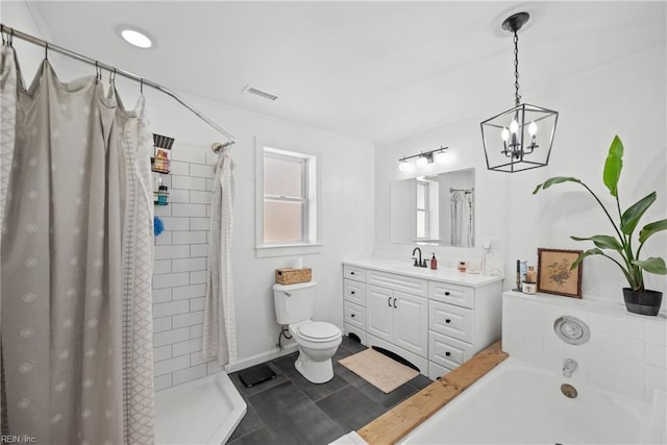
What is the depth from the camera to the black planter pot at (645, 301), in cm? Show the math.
Opposite edges: (623, 297), (662, 300)
Real size parallel to the image plane ≈ 23.4 cm
Size in the image = √((662 − 623)² + (300 − 297)²) = 39 px
Focal length ≈ 280 px
Distance = focal length × real size / size in the image = 280 × 23.4 / 39 = 168.0 cm
